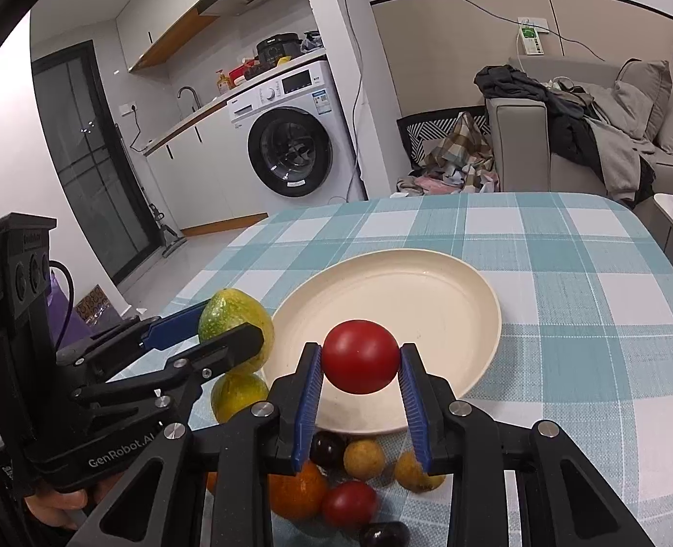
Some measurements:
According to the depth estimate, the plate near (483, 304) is 9.3 inches from the camera.
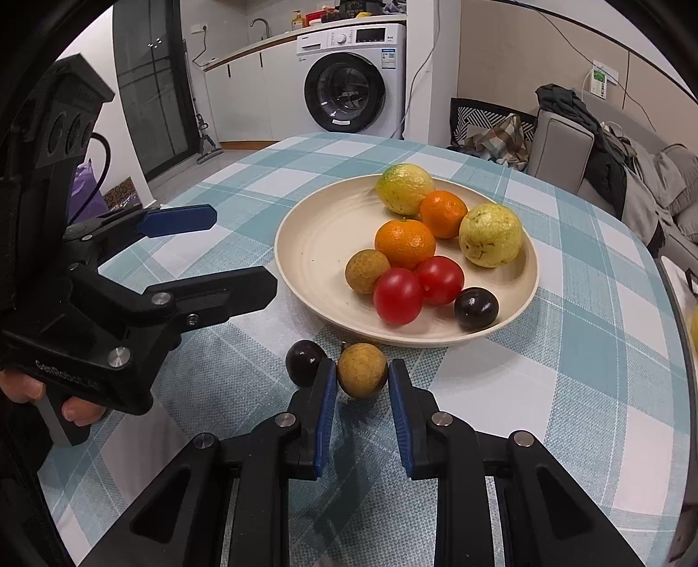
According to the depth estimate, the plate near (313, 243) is 9.2 inches from the camera.
